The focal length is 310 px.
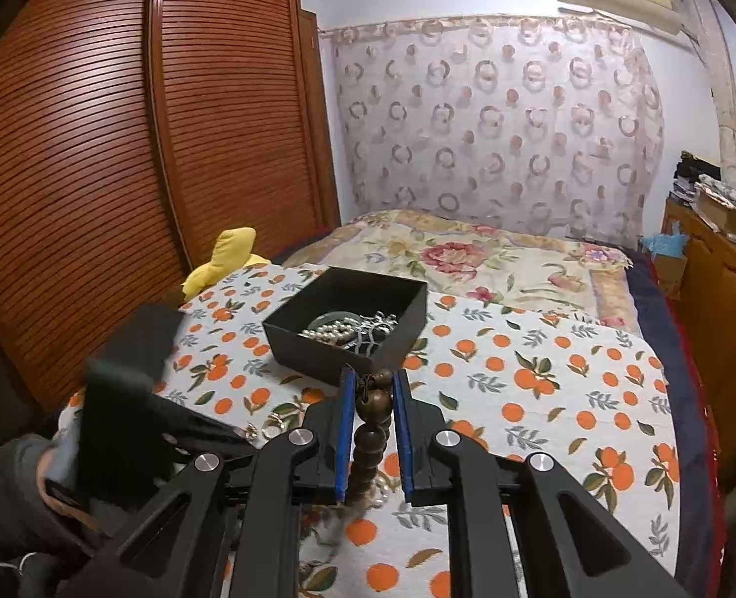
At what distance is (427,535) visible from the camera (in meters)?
0.157

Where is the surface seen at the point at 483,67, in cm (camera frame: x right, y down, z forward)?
(73.2, -149.0, 143.9)

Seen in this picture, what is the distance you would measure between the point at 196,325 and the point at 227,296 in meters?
0.084

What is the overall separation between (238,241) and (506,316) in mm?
611

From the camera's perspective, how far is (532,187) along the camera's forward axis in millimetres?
1718

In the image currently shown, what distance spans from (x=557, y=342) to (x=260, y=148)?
3.818 ft

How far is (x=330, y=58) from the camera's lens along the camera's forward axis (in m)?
1.806

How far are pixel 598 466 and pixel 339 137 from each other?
245.1 cm

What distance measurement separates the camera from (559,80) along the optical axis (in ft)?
4.068

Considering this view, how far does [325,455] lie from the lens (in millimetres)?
75

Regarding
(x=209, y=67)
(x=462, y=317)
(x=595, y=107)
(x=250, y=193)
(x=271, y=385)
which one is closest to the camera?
(x=271, y=385)

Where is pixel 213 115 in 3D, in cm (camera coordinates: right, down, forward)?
(-52.7, -62.5, 80.3)

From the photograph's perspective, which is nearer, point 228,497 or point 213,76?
point 228,497

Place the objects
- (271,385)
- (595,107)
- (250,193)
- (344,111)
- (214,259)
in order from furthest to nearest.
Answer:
(344,111), (595,107), (250,193), (214,259), (271,385)

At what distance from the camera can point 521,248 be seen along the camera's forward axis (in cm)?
115.8

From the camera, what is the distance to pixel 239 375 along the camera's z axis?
0.312 meters

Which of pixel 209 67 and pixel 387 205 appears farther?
pixel 387 205

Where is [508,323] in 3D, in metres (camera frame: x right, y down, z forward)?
(0.167, 0.029, 0.338)

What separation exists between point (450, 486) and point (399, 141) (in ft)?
7.416

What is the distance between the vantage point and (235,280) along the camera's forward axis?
0.516 meters

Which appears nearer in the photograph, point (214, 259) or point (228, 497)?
point (228, 497)

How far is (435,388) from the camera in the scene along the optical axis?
272 millimetres

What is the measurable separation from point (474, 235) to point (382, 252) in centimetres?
44.4
